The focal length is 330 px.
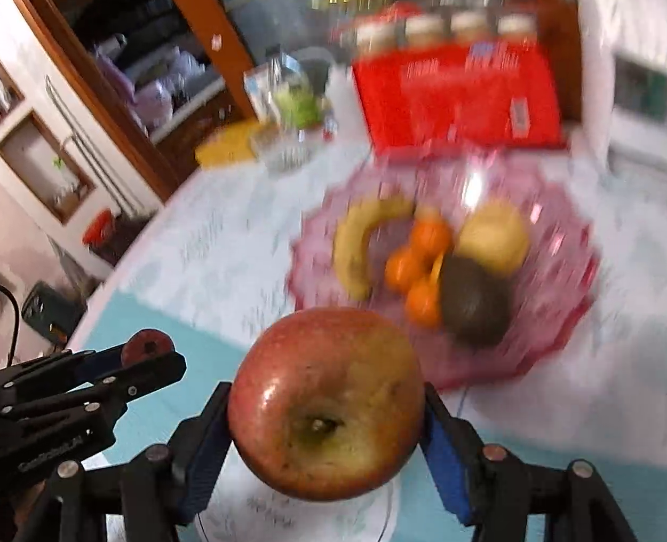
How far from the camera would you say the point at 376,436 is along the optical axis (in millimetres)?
83

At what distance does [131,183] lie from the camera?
135.7 centimetres

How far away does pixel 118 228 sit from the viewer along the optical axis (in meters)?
1.28

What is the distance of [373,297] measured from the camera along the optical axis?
0.31m

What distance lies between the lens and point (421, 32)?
13.47 inches

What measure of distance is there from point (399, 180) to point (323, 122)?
13.13 inches

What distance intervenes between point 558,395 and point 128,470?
0.933 ft

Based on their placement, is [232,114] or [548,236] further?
[232,114]

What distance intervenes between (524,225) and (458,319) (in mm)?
108

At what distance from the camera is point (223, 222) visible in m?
0.52

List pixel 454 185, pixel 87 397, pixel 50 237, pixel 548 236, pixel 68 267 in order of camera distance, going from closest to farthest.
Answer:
pixel 87 397 → pixel 548 236 → pixel 454 185 → pixel 50 237 → pixel 68 267

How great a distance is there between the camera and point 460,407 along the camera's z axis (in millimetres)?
233

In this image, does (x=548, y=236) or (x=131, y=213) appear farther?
(x=131, y=213)

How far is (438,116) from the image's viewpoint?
1.261ft

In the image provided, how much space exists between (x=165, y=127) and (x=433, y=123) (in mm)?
1362

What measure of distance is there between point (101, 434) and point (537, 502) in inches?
5.97

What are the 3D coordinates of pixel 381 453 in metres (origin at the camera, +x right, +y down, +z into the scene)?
(0.014, 0.051, 0.082)

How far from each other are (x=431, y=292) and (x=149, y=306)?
0.42 metres

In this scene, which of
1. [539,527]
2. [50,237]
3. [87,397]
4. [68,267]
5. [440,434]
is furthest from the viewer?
[68,267]

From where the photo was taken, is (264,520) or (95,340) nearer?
(264,520)

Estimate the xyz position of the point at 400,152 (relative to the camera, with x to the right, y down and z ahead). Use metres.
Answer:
(0.077, -0.137, 0.353)

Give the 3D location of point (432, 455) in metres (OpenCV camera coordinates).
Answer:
(0.032, 0.058, 0.089)

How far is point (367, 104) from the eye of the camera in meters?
0.42
